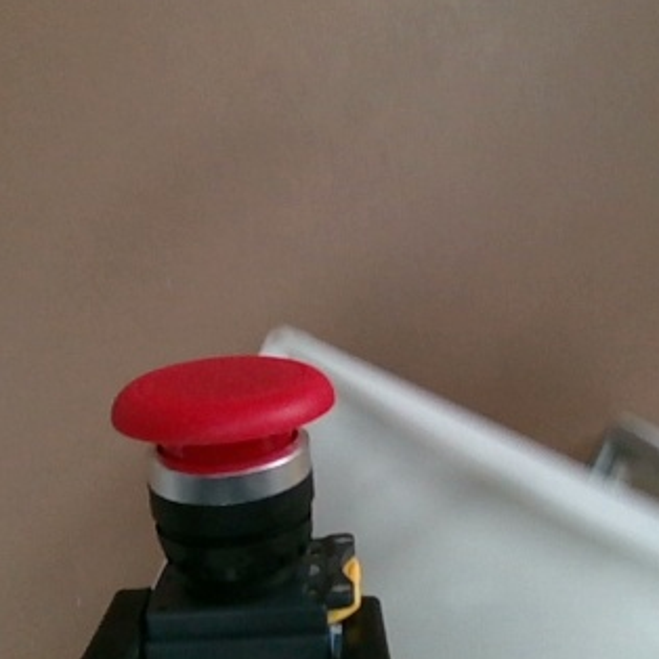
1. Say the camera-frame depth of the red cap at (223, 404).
13.8 cm
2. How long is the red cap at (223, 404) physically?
3.8 cm
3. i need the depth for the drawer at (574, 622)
28.1 cm
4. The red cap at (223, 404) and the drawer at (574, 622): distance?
19.8 cm
